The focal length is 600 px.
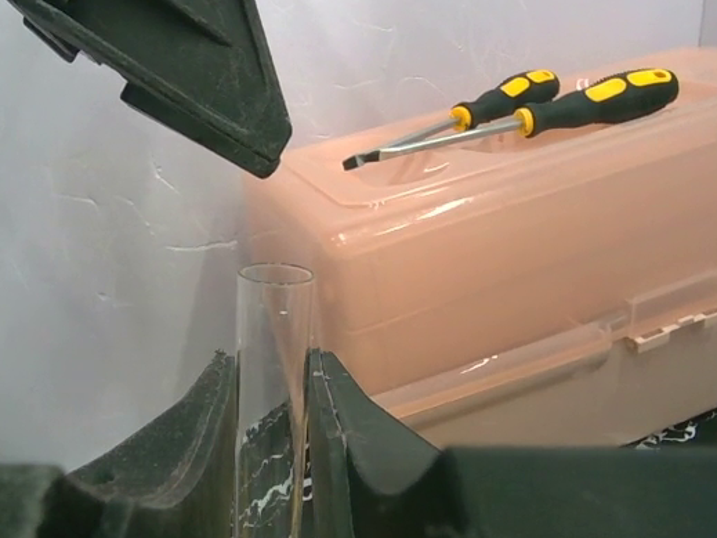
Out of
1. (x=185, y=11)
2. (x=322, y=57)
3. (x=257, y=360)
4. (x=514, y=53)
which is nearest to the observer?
(x=257, y=360)

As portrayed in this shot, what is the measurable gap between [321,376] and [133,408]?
1.529 feet

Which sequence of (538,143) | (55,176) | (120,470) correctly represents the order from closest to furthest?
(120,470) < (538,143) < (55,176)

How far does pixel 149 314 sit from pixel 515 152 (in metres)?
0.322

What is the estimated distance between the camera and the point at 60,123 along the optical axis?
42.3 cm

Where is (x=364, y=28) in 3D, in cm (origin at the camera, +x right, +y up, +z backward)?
(0.3, 18.7, -47.6)

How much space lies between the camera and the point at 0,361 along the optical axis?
470 mm

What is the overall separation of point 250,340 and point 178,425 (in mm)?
40

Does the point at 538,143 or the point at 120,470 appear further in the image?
the point at 538,143

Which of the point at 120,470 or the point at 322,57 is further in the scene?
the point at 322,57

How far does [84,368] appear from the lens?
0.498 metres

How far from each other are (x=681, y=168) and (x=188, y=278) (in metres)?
0.360

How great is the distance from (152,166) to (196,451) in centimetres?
41.5

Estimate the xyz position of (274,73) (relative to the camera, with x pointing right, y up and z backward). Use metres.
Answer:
(-0.026, 0.058, -0.179)

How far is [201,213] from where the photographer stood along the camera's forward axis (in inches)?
19.07

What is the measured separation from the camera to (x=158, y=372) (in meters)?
0.523

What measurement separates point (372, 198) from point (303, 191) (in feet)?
0.175

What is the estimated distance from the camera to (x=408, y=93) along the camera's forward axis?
0.508m

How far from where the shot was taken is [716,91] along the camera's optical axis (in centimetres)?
39.2

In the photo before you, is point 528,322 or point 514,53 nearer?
point 528,322

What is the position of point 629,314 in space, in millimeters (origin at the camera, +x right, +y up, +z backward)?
(151, -26, -358)

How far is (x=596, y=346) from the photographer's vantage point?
355 mm

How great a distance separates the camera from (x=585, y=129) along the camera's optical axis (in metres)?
0.387
